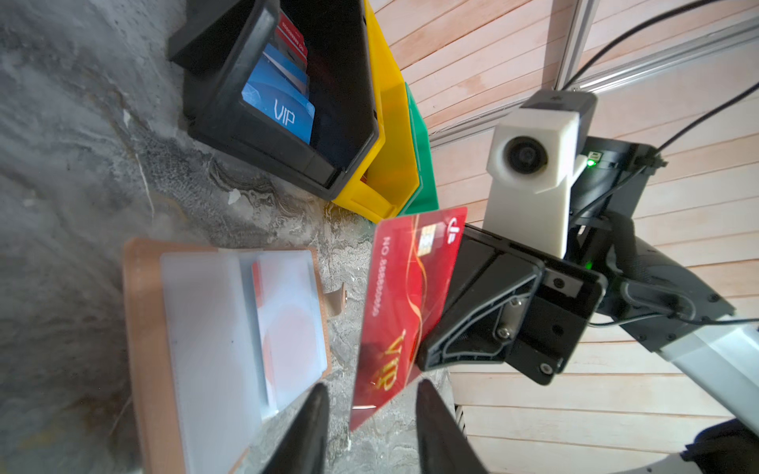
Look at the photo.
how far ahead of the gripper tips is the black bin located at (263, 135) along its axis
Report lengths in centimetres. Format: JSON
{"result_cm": 11}
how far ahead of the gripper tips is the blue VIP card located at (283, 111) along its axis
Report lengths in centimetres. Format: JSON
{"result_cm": 17}
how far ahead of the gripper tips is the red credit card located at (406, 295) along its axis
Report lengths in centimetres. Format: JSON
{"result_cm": 2}
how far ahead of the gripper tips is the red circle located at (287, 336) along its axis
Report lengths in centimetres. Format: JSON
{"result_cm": 8}
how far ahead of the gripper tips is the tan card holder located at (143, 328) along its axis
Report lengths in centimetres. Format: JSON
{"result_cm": 2}
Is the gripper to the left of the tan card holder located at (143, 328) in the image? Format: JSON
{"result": false}
